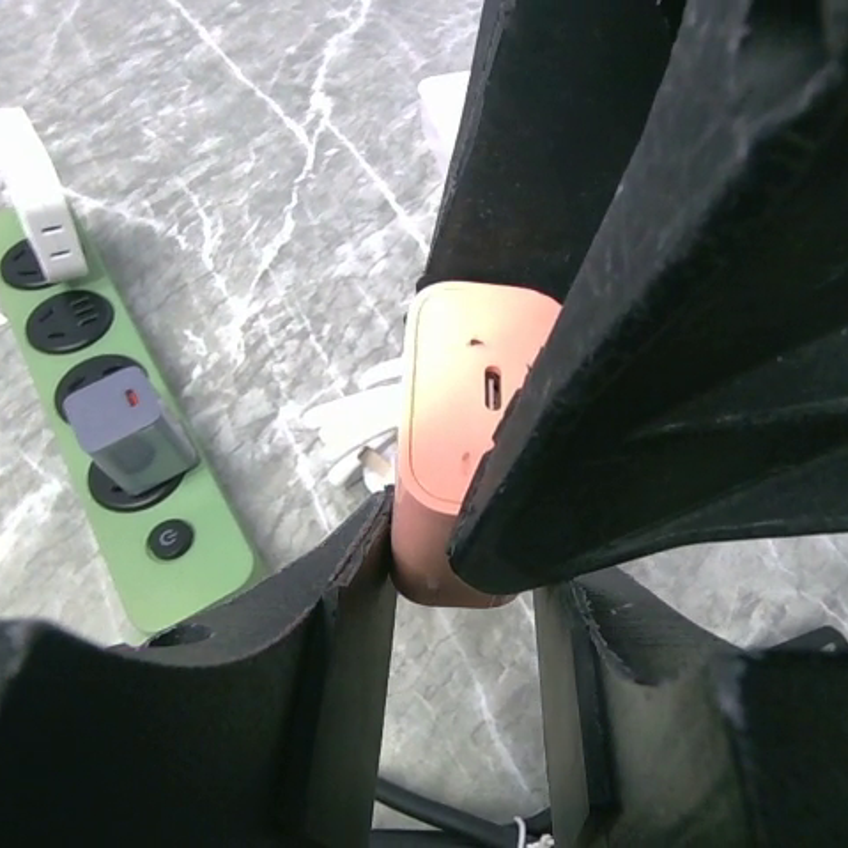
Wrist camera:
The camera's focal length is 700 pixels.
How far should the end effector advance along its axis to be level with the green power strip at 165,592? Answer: About 2.6 cm.
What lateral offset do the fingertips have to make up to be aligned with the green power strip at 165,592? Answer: 11.0 cm left.
